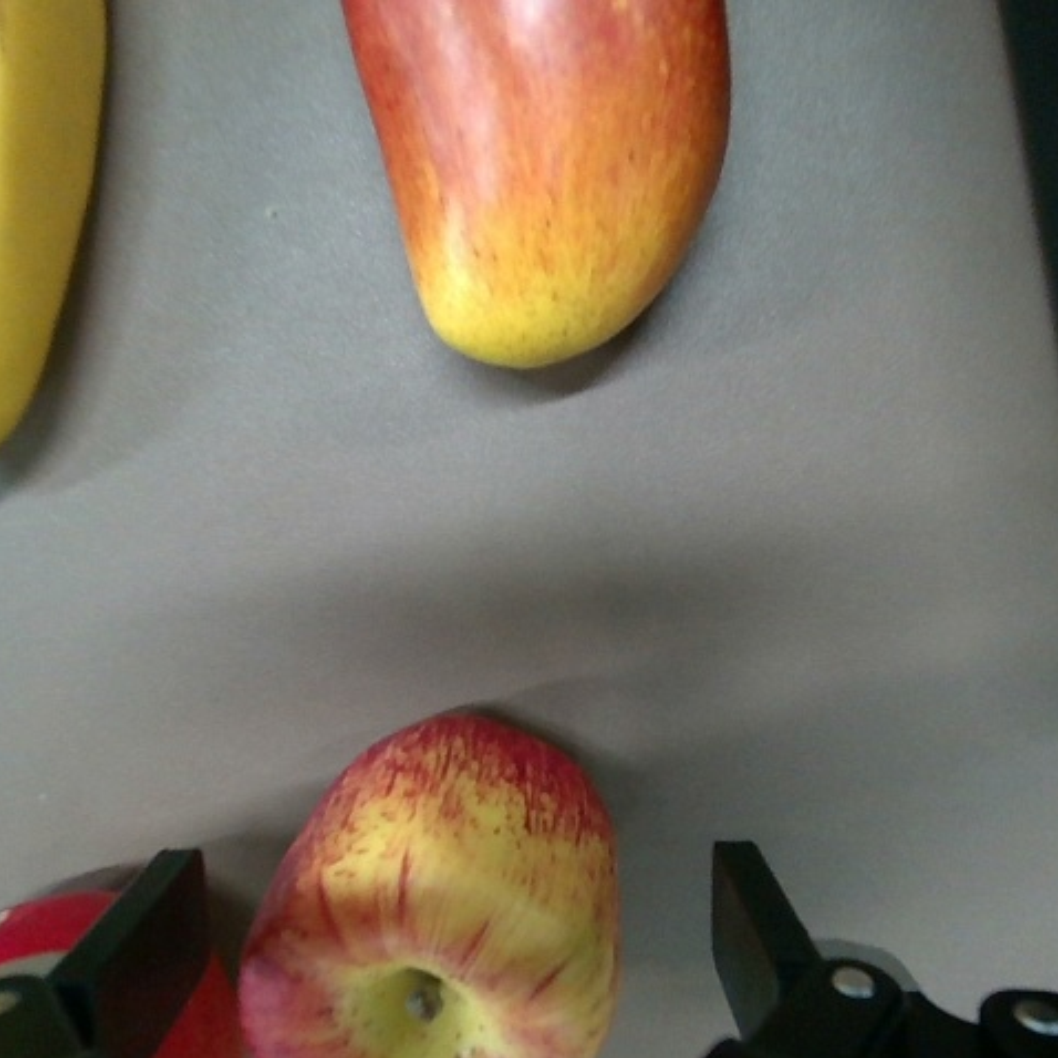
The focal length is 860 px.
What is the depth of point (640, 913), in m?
0.202
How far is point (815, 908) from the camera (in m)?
0.201
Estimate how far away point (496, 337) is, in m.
0.146
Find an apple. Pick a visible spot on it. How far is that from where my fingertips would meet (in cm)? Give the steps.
Where the fingertips would meet: pixel (464, 865), depth ≈ 16.4 cm
Apple: pixel (434, 924), depth ≈ 13.4 cm
Forward = object depth - fingertip depth = 13.4 - 16.4 = -3.0 cm
Right of the fingertips ≈ -0.3 cm
Down from the fingertips ≈ -0.2 cm
Total distance = sqrt(forward^2 + right^2 + down^2) = sqrt((-3.0)^2 + (-0.3)^2 + (-0.2)^2) = 3.0 cm
